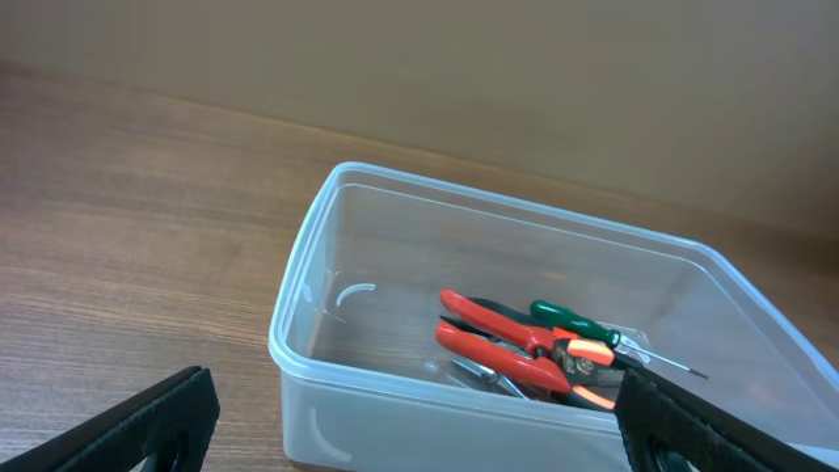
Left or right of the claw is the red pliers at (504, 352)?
Right, I think.
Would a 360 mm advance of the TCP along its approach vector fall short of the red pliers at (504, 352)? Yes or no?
no
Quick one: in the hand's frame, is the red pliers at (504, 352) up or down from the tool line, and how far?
The gripper should go 130 mm down.
